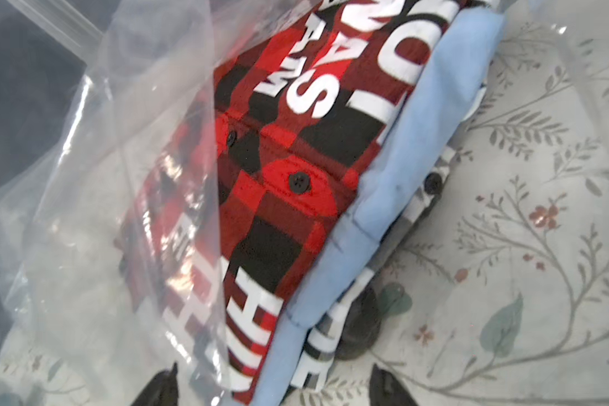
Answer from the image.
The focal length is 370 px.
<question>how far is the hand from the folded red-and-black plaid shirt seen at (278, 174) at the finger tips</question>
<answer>135 mm</answer>
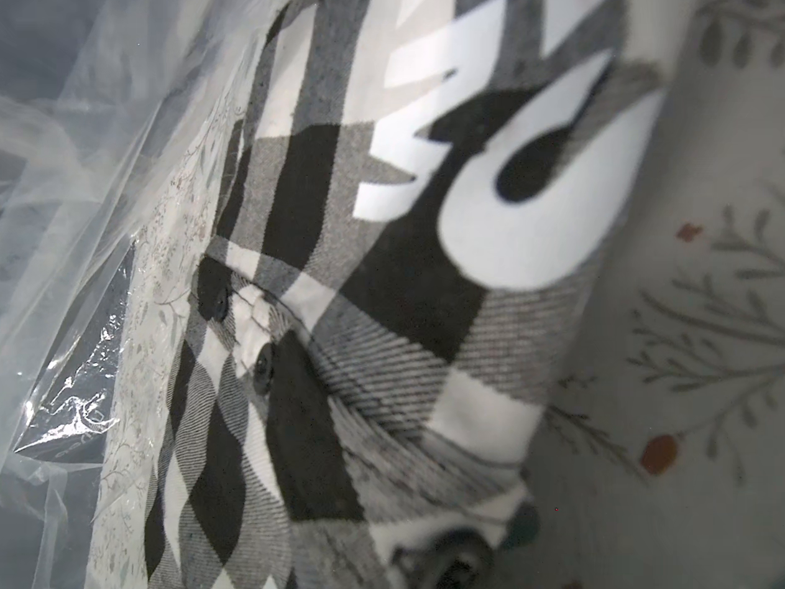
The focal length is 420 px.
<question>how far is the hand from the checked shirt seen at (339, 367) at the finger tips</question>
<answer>46 mm</answer>
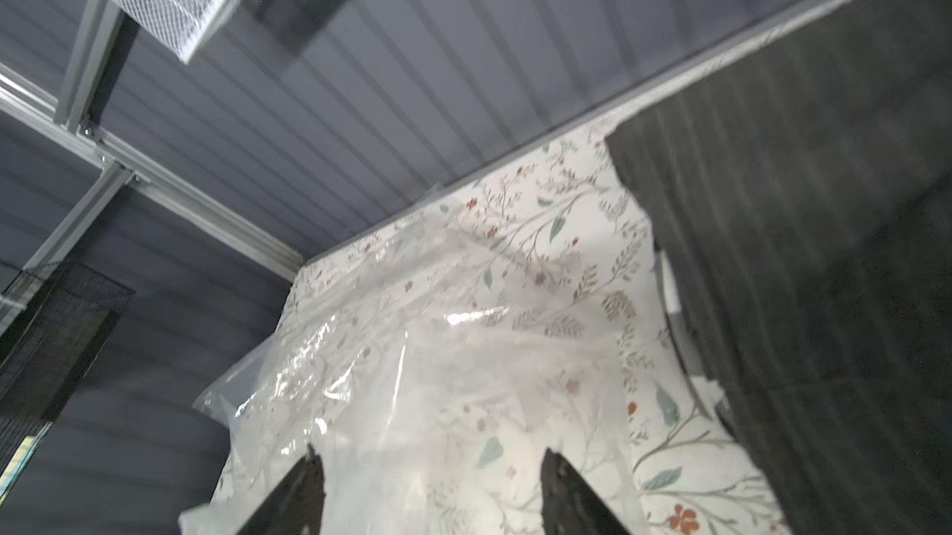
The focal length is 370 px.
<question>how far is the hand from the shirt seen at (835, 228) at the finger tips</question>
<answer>182 mm</answer>
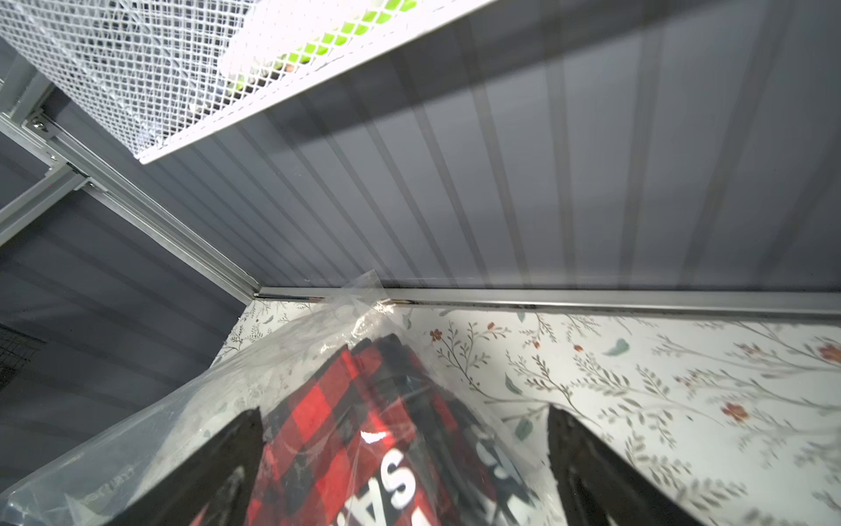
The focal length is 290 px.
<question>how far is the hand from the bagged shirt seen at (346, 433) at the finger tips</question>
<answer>212 mm</answer>
